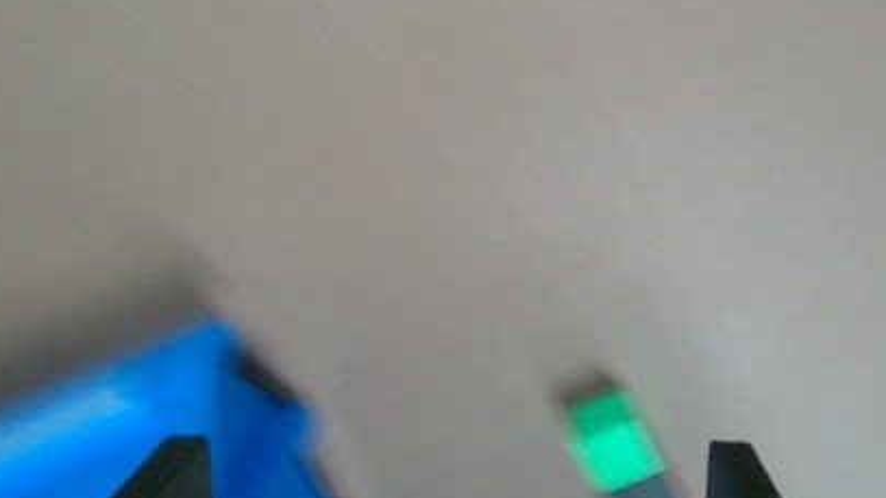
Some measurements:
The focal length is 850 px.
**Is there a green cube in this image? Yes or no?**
Yes.

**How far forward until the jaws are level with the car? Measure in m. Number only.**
Not in this picture.

